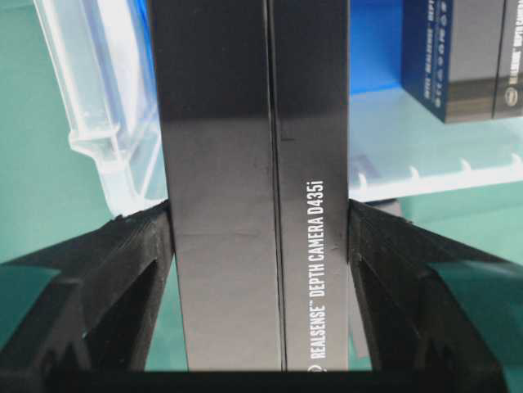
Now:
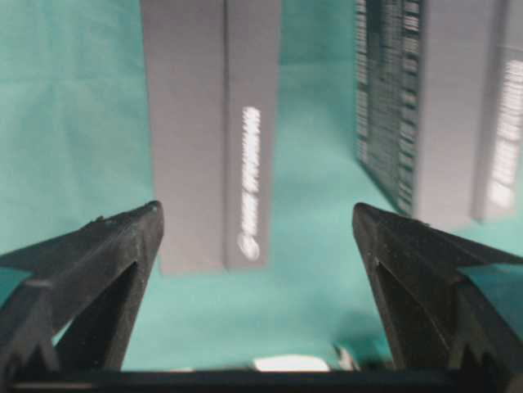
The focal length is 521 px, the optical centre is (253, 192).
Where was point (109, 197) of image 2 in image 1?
[175, 327]
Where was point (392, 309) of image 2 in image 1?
on the gripper
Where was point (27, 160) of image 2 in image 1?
hidden
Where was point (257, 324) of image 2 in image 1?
out of view
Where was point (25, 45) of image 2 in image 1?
hidden
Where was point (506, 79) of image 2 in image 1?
hidden
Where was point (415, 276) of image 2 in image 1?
on the gripper
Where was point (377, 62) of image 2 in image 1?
hidden
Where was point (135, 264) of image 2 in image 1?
on the gripper
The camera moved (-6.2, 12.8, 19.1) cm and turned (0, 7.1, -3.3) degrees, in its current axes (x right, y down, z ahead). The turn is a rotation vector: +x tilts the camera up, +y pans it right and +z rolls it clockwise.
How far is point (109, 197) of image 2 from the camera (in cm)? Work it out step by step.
Match in image 1: (175, 327)
Lens distortion: small
Corrected for the turn = (175, 327) rotated by (0, -7.1, 3.3) degrees = (99, 324)
Shift in y = 324 - 197 = 127 px
Pixels from centre = 324 - 192 = 132 px
Depth = (focal length * move down - pixels from centre * move ahead) / shift = (521 * 12.8 - 132 * 19.1) / 127 = (6668.8 - 2521.2) / 127 = 4147.6 / 127 = 32.7 cm
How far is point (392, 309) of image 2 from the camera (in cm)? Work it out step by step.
Match in image 1: it moves with the camera, so can't triangulate
Estimated depth ~ 13.4 cm
